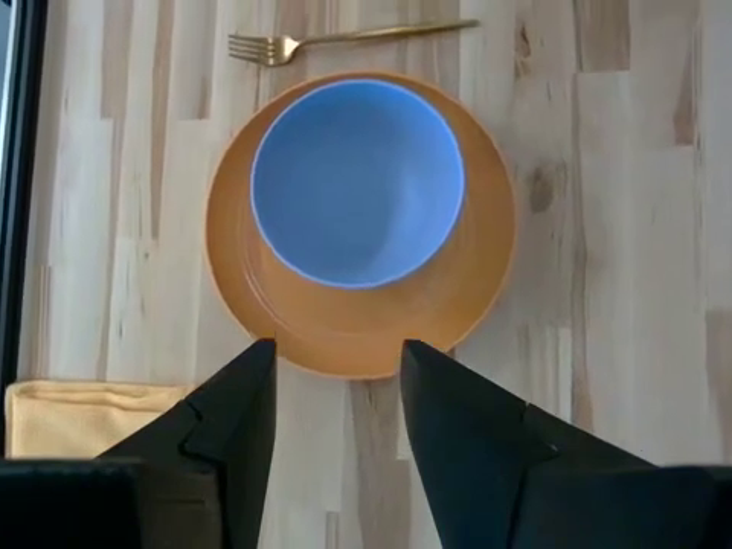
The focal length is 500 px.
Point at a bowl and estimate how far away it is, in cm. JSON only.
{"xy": [357, 168], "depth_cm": 39.4}
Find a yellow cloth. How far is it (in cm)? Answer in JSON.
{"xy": [70, 417], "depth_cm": 43.8}
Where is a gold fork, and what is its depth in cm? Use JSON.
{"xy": [266, 51], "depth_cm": 45.9}
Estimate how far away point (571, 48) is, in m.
0.410
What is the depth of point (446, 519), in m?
0.082
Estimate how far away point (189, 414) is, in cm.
7.1
